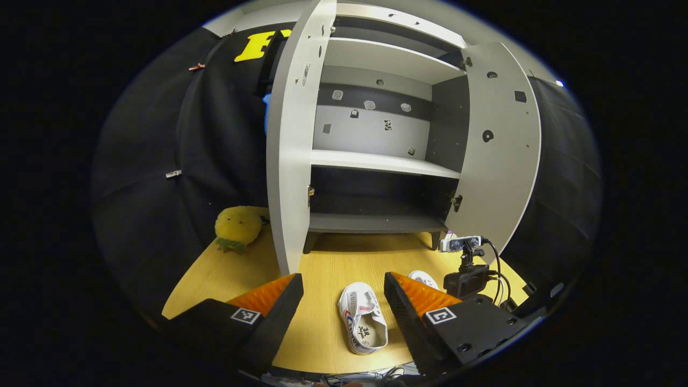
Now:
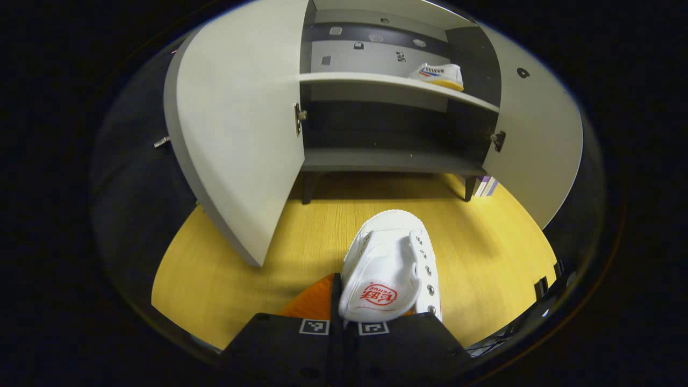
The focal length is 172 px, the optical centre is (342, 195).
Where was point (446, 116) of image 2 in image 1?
[420, 179]
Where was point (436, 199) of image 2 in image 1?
[408, 250]
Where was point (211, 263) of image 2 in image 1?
[231, 293]
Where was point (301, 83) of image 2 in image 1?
[312, 166]
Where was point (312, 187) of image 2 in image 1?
[311, 242]
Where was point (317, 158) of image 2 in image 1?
[317, 222]
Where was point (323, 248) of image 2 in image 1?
[321, 287]
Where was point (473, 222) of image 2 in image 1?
[437, 266]
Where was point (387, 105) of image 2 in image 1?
[373, 173]
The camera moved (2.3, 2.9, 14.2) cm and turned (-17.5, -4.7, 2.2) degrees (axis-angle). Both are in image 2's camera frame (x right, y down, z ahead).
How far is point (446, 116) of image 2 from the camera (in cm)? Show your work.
In image 1: (420, 179)
Lens distortion: too large to triangulate
Estimated depth ≈ 48.8 cm
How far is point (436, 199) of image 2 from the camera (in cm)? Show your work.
In image 1: (408, 250)
Lens distortion: too large to triangulate
Estimated depth ≈ 42.4 cm
